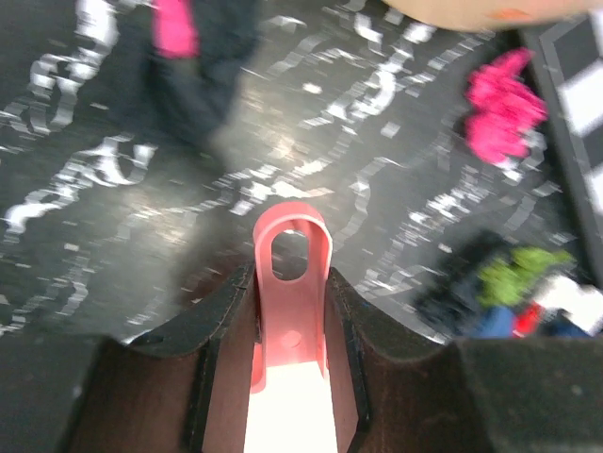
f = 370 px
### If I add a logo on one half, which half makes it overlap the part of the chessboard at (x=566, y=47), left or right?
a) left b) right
b

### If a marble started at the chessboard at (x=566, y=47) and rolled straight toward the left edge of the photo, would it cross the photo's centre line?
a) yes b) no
a

